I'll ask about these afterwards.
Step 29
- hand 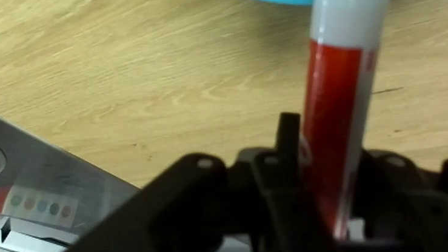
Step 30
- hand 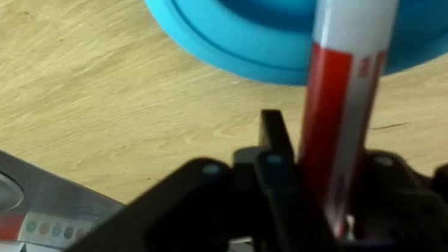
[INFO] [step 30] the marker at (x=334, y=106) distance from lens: 4.7 in
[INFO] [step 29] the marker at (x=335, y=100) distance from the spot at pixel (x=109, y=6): 6.4 in
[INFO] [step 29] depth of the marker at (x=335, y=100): 4.8 in
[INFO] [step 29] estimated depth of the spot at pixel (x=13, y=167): 18.4 in
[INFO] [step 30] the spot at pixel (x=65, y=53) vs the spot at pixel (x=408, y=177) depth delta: 5.1 in
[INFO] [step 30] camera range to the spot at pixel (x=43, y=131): 13.3 in
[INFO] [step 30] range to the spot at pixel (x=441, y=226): 3.7 in
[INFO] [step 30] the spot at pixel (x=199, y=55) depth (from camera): 5.4 in
